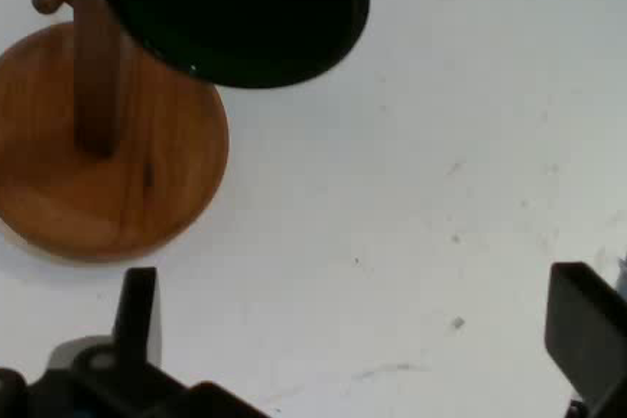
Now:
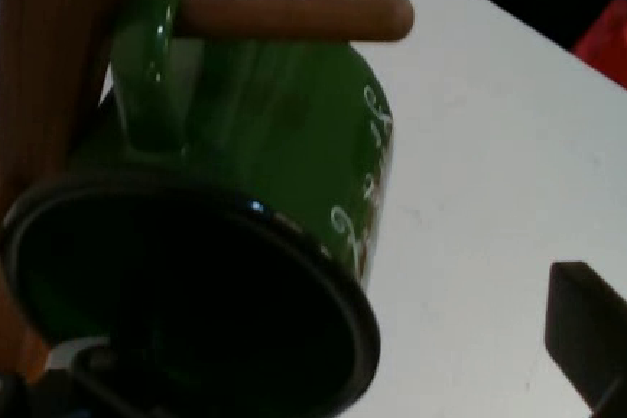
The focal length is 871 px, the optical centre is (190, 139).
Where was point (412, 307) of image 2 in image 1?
[439, 62]
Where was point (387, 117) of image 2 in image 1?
out of view
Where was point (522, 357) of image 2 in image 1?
[538, 92]
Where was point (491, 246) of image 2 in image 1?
[508, 5]
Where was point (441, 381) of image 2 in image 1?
[467, 117]
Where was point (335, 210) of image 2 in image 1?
out of view
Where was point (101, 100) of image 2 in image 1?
out of view
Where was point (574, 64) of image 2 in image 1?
out of view
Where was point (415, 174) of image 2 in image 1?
out of view
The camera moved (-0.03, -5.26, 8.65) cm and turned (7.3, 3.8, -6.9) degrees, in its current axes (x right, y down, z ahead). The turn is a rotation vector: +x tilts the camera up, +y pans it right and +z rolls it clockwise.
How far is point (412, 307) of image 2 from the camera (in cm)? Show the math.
Same point in image 1: (439, 62)
Lens distortion: small
With the camera's turn undone = (439, 62) rotated by (-7.3, -3.8, 6.9) degrees = (378, 200)
Parallax in y = 200 − 307 = -107 px
Pixels from centre = 200 − 139 = 61 px
Depth = (focal length × move down − pixels from centre × move ahead) / parallax = (871 × (-5.26) − 61 × 8.65) / (-107) = (-4581.46 − 527.65) / (-107) = -5109.11 / (-107) = 47.7 cm
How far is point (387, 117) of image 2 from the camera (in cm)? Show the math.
Same point in image 1: out of view, so can't triangulate
Estimated depth ≈ 22.9 cm
